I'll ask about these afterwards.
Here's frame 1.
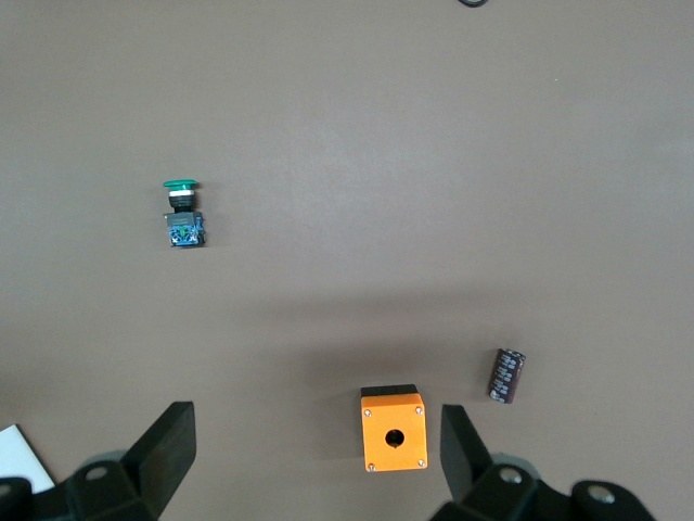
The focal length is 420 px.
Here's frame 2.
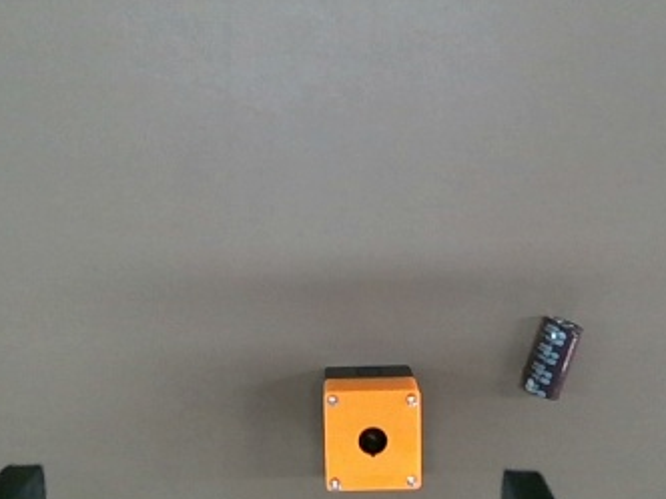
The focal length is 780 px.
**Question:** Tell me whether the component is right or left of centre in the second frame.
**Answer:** Right

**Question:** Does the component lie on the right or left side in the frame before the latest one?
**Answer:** Left

